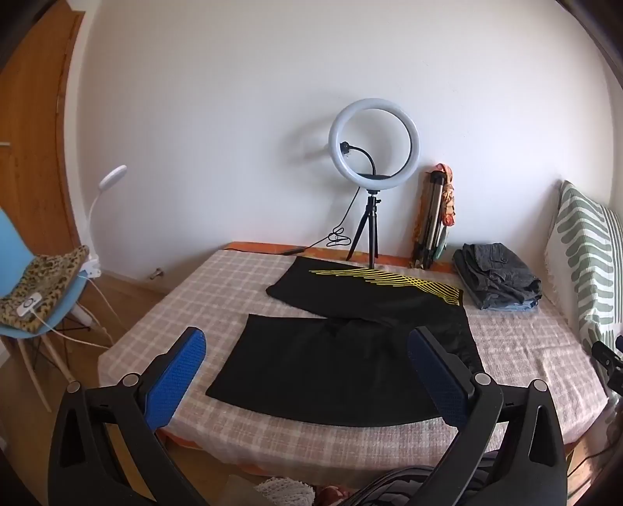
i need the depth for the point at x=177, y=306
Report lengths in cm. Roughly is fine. The point at x=177, y=306 sits about 49 cm away.
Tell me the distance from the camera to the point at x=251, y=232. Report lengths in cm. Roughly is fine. 84 cm.
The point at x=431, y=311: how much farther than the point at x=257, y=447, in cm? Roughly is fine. The point at x=431, y=311 sits 24 cm further back.
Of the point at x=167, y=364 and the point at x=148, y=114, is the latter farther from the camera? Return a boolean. True
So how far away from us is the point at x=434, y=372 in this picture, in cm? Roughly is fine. Estimated at 8 cm.
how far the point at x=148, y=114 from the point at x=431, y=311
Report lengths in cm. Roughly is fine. 122 cm
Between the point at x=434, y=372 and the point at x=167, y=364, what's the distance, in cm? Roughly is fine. Best guess: 10 cm.
